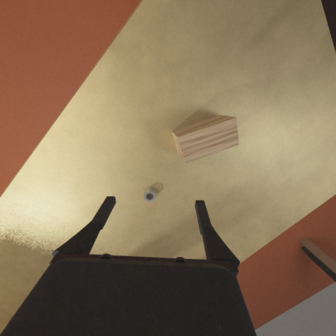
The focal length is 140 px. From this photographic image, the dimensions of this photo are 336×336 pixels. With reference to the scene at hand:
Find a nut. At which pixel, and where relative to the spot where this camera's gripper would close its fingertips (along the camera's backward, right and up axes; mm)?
(149, 197), offset (-128, -21, -23)

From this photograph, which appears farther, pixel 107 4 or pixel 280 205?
pixel 107 4

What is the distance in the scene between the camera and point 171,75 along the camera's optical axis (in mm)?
185

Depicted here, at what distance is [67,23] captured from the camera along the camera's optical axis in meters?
0.790

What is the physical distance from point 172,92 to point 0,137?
4.451 feet

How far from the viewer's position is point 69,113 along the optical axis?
0.184 metres

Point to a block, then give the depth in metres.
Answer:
(206,137), 0.181 metres

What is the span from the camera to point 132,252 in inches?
11.90

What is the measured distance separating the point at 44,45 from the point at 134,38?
1.069 meters

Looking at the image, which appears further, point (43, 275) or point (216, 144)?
point (216, 144)

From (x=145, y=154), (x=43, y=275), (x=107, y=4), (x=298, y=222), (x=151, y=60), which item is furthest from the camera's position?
(x=298, y=222)

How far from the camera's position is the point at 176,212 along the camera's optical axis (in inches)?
10.90

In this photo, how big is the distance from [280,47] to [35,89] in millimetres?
1225

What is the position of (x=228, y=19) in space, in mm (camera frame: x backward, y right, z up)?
(-171, 72, 176)

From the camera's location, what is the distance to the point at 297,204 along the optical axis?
12.69 inches

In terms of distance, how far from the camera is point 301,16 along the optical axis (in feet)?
0.595

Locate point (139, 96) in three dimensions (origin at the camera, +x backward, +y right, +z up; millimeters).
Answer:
(-189, -37, 94)

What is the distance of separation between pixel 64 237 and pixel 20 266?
110 millimetres

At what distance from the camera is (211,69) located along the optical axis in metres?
0.189
